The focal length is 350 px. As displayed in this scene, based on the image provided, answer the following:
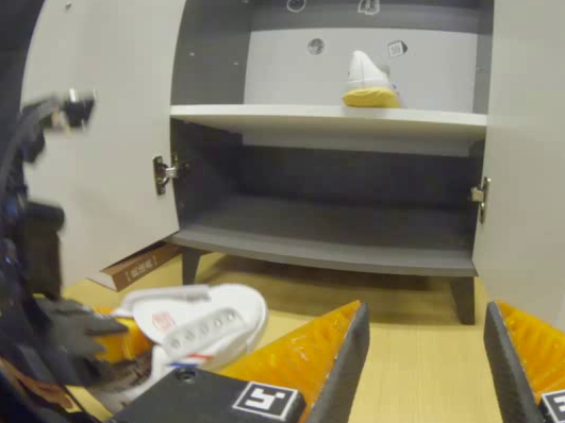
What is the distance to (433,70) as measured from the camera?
559mm

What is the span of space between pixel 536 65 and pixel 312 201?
512mm

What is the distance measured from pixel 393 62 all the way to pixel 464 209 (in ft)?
1.183

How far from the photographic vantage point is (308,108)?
0.407 meters

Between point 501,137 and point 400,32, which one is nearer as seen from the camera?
point 501,137

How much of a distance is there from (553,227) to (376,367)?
303 mm

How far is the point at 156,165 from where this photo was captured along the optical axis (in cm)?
48.1

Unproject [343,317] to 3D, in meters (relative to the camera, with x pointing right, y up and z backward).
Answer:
(0.023, -0.052, -0.142)

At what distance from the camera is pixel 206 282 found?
609mm

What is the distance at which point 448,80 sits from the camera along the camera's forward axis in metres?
0.552

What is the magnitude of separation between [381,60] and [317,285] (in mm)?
500

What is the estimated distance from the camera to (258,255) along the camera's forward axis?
1.502ft

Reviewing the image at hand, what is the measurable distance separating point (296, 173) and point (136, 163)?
1.175 feet

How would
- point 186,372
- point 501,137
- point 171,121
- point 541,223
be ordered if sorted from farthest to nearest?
point 171,121 > point 501,137 > point 541,223 > point 186,372

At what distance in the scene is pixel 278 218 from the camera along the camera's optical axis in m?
0.577

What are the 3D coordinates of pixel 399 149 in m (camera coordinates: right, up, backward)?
(0.220, 0.135, -0.611)

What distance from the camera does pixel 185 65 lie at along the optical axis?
504 millimetres

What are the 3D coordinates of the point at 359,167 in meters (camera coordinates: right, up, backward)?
(0.150, 0.099, -0.655)

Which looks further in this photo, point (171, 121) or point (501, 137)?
point (171, 121)

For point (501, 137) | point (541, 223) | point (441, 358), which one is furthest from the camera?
point (441, 358)

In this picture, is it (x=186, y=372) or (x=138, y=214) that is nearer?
(x=186, y=372)

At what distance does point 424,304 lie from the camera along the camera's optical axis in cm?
48.5

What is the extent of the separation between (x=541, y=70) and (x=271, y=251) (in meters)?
0.383
